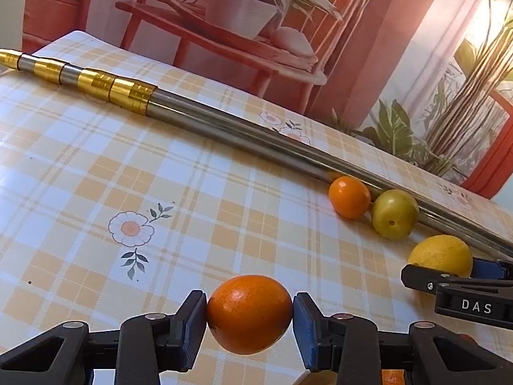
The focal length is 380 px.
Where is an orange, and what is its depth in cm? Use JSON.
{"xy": [250, 314], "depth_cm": 13.0}
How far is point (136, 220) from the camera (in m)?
0.25
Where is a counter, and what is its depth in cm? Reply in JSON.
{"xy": [29, 198], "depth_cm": 23.1}
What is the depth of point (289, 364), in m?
0.22
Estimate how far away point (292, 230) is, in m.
0.30
